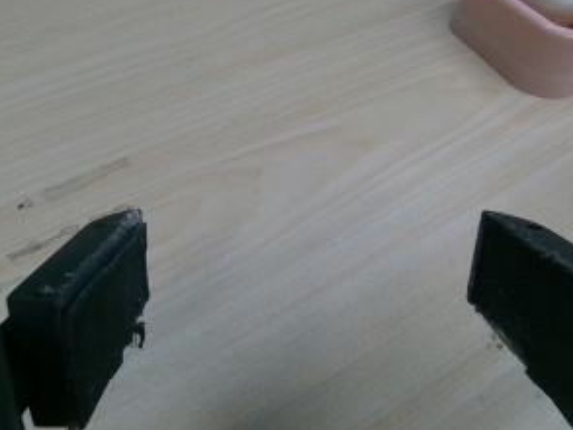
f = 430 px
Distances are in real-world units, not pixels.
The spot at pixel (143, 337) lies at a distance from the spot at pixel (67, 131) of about 0.119 meters.
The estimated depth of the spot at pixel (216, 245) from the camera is 0.172 meters.
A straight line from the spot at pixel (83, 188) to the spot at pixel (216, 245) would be 0.069 meters long.
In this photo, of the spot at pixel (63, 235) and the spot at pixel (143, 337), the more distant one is the spot at pixel (63, 235).
